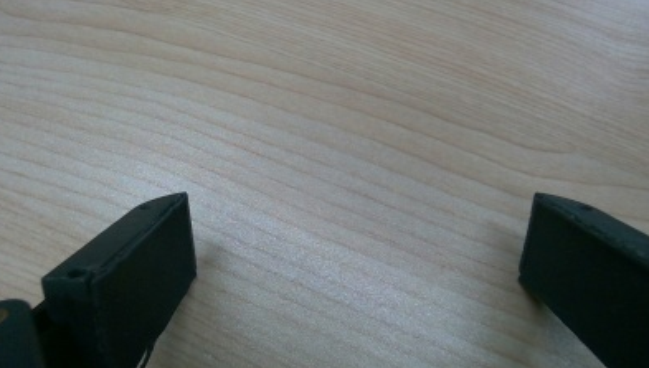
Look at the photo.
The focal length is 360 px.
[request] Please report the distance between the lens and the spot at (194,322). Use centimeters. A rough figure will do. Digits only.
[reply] 9
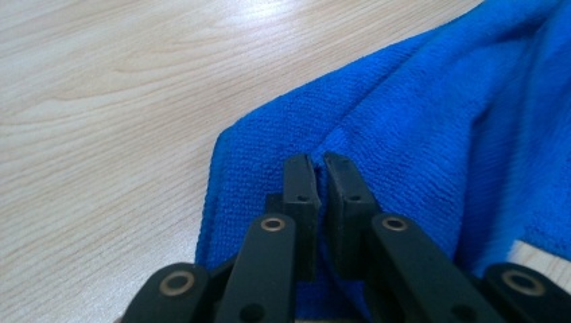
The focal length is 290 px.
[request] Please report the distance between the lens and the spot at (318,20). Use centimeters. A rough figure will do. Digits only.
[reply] 17
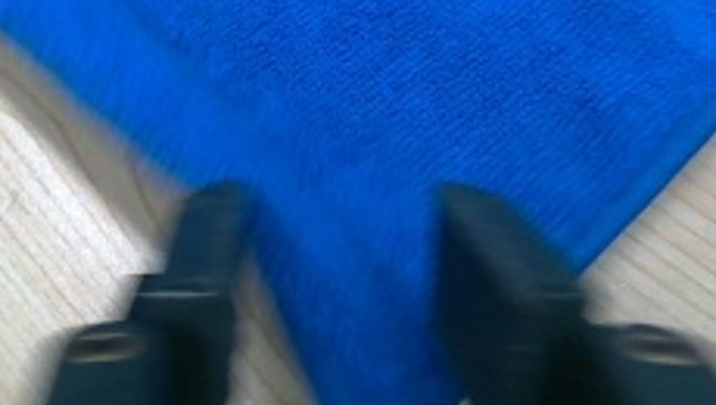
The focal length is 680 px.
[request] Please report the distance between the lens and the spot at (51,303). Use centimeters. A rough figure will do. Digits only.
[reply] 13
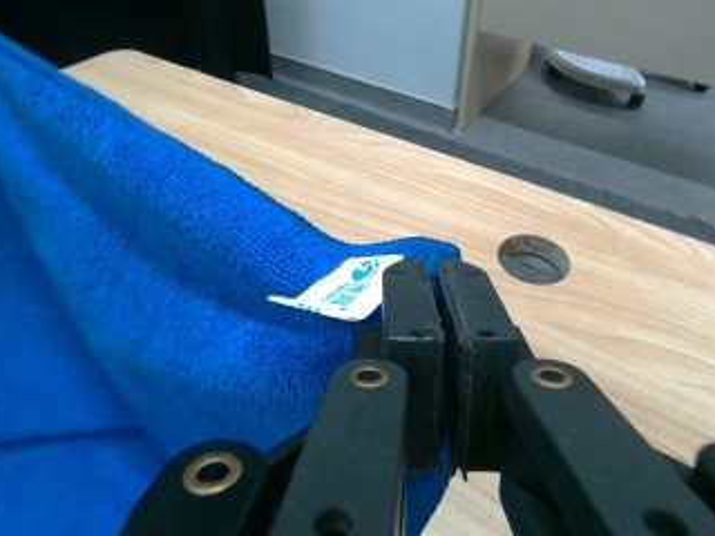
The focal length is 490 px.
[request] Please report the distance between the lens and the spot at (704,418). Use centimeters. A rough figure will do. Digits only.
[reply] 24
